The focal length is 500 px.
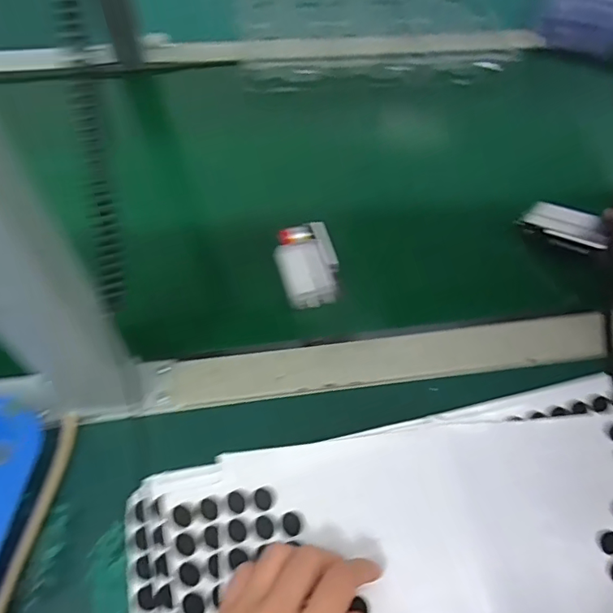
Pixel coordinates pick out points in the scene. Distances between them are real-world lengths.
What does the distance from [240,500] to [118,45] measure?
54.3 cm

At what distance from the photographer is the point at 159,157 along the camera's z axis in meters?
0.785

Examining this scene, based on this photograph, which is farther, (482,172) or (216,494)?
(482,172)

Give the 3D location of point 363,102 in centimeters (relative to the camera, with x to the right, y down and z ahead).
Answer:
(7.8, -27.6, 69.1)

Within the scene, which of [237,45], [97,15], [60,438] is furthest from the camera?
[237,45]

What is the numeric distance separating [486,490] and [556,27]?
2.055ft

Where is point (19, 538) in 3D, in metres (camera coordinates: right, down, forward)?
(-0.178, 0.145, 0.315)

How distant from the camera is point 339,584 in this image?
0.254 metres

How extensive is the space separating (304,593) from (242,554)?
0.220ft

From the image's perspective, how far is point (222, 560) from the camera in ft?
0.973

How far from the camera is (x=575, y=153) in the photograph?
0.517m

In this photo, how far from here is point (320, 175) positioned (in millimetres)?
768

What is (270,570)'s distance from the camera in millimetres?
260

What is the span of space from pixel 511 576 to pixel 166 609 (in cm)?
20.4

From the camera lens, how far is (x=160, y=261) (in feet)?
2.794

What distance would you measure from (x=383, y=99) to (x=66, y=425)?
54.6 cm

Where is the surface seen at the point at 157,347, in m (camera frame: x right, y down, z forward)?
(-0.254, 0.071, 0.872)

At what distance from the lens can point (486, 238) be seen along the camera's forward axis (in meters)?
0.605

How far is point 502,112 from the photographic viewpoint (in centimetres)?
56.8

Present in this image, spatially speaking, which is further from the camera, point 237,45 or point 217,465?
point 237,45

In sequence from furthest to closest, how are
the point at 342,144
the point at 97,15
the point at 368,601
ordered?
the point at 342,144 > the point at 97,15 > the point at 368,601

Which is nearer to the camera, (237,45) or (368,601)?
(368,601)
